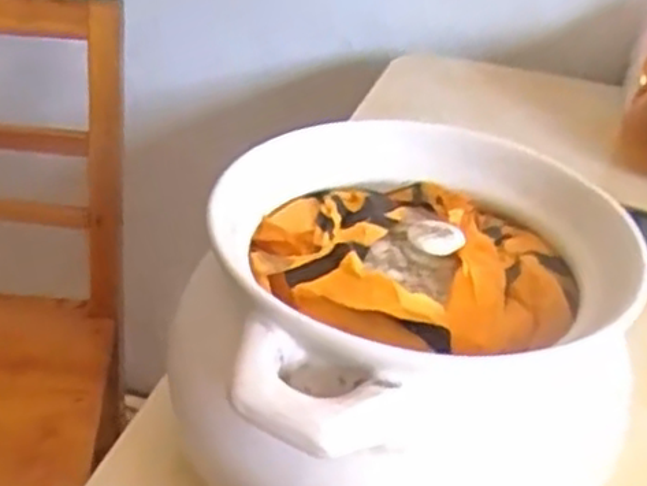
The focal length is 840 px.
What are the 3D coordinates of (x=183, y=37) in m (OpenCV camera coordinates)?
(-0.217, -0.312, 1.298)

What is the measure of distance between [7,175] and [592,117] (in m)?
0.602

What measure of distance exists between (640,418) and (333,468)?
0.237 metres

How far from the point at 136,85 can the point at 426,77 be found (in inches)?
24.99

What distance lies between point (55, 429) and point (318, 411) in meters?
0.620

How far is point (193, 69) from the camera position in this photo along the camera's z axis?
136.4 cm

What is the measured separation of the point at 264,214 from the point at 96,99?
517 millimetres

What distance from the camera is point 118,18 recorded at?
31.29 inches

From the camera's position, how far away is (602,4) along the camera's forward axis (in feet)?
2.803

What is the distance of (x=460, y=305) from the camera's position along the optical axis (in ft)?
1.207

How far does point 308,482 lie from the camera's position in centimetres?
32.2

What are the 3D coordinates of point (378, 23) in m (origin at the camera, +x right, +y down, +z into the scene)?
(0.072, -0.323, 1.328)

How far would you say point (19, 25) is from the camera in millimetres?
814

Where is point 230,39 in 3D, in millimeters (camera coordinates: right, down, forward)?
(-149, -312, 1323)

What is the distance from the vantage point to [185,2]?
48.49 inches

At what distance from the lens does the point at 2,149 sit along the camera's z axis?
2.911 feet

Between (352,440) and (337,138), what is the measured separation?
0.180 m

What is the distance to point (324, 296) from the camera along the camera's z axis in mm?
362
